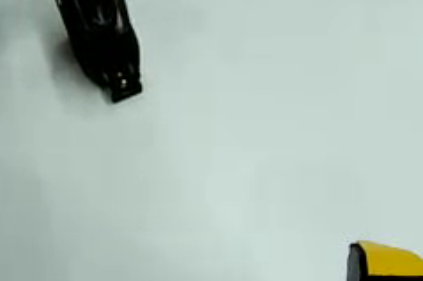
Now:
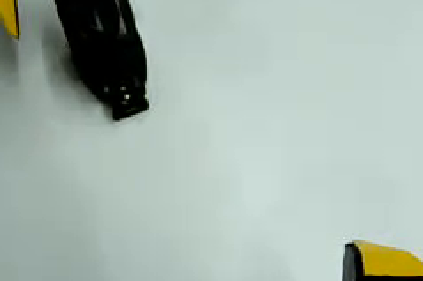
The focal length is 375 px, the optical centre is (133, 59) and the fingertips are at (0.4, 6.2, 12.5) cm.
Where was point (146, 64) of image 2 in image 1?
[139, 52]
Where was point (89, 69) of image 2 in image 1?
[88, 58]
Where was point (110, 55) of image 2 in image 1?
[108, 45]
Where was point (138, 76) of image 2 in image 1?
[133, 63]
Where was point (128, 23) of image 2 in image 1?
[124, 17]
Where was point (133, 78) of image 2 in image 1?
[128, 65]
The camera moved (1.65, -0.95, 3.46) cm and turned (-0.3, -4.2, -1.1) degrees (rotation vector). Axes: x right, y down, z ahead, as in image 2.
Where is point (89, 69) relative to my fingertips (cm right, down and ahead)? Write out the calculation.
Match in image 1: (88, 58)
Lens distortion: small
Without the rotation = (88, 58) rotated by (0.3, 4.2, 1.1) degrees = (116, 55)
Parallax in x = 116 - 89 = 27 px
Pixels from centre = 116 - 133 = -17 px
Depth = (focal length · move right - pixels from centre · move ahead) / parallax = (375 · 1.65 - (-17) · 3.46) / 27 = (618.75 - (-58.82)) / 27 = 677.57 / 27 = 25.1 cm
Right of the camera = (x - centre x) · depth / focal length = (89 - 133) · 25.1 / 375 = -2.9 cm
Down from the camera = (y - centre y) · depth / focal length = (69 - 59) · 25.1 / 375 = 0.7 cm
From the fingertips = (right, down, depth) - fingertips = (-2.9, 0.7, 25.1) - (0.4, 6.2, 12.5) = (-3.3, -5.5, 12.6) cm
Between the fingers? no
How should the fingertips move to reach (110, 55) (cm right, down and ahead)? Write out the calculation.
Match in image 1: (108, 45)
Lens distortion: small
Without the rotation = (108, 45) rotated by (0.3, 4.2, 1.1) degrees = (136, 43)
Parallax in x = 136 - 110 = 26 px
Pixels from centre = 136 - 133 = 3 px
Depth = (focal length · move right - pixels from centre · move ahead) / parallax = (375 · 1.65 - 3 · 3.46) / 26 = (618.75 - 10.38) / 26 = 608.37 / 26 = 23.4 cm
Right of the camera = (x - centre x) · depth / focal length = (110 - 133) · 23.4 / 375 = -1.4 cm
Down from the camera = (y - centre y) · depth / focal length = (55 - 59) · 23.4 / 375 = -0.2 cm
From the fingertips = (right, down, depth) - fingertips = (-1.4, -0.2, 23.4) - (0.4, 6.2, 12.5) = (-1.8, -6.4, 10.9) cm
Between the fingers? no
